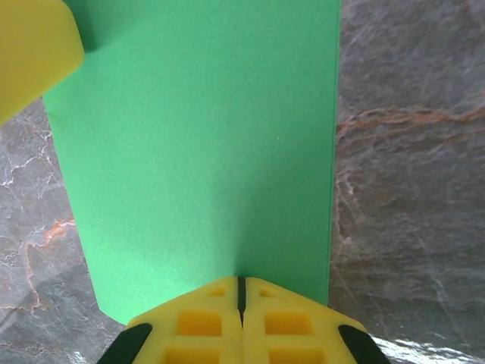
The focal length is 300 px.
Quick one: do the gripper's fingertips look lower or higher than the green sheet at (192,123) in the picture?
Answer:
In the picture, the gripper's fingertips appear lower than the green sheet at (192,123).
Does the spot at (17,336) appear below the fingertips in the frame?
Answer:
Yes.
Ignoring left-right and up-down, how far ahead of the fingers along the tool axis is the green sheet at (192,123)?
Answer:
0.3 inches along the approach axis.
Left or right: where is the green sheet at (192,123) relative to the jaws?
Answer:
Left for the green sheet at (192,123).
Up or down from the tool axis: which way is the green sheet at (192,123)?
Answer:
Shift up.
